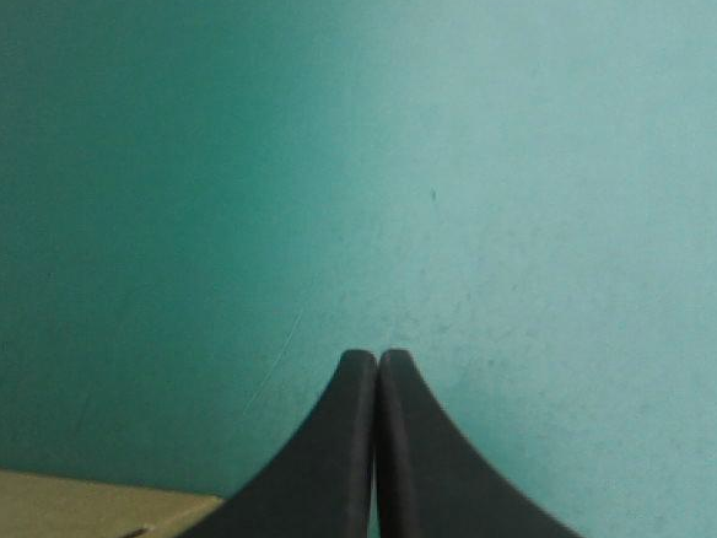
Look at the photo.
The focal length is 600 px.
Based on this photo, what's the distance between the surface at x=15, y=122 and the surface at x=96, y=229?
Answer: The surface at x=15, y=122 and the surface at x=96, y=229 are 3.7 in apart.
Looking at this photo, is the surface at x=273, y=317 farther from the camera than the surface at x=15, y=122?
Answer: No
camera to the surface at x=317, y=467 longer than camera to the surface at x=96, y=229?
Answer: No
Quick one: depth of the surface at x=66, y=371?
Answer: Seen from the camera, the surface at x=66, y=371 lies at a depth of 12.3 in.
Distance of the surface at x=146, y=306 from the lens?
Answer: As far as I can tell, the surface at x=146, y=306 is 12.4 in from the camera.
